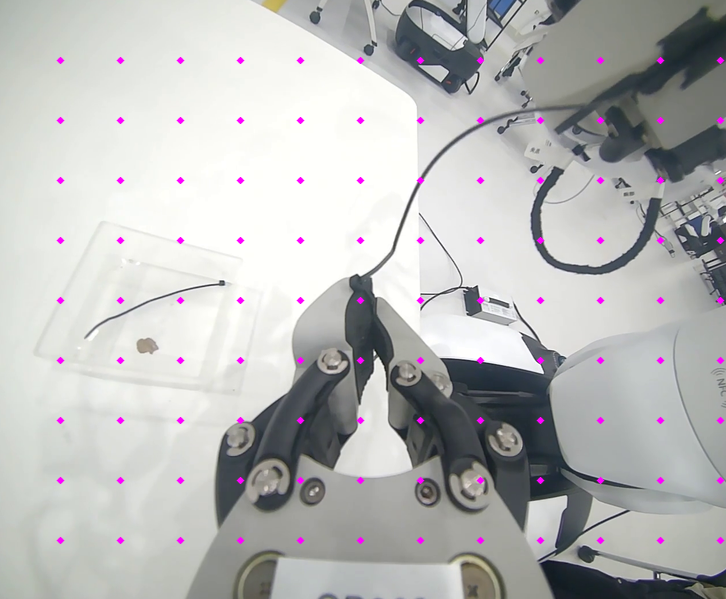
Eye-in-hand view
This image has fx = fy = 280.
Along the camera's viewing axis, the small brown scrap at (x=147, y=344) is 8 inches out.
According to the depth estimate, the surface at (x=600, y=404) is 13 inches from the camera.
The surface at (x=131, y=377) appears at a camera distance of 7 inches.
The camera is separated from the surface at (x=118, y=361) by 7 inches.
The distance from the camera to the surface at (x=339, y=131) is 15 inches.
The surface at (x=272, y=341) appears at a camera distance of 9 inches.
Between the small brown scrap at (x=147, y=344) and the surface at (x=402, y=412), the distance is 8 inches.
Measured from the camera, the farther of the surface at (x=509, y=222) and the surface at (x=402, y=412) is the surface at (x=509, y=222).
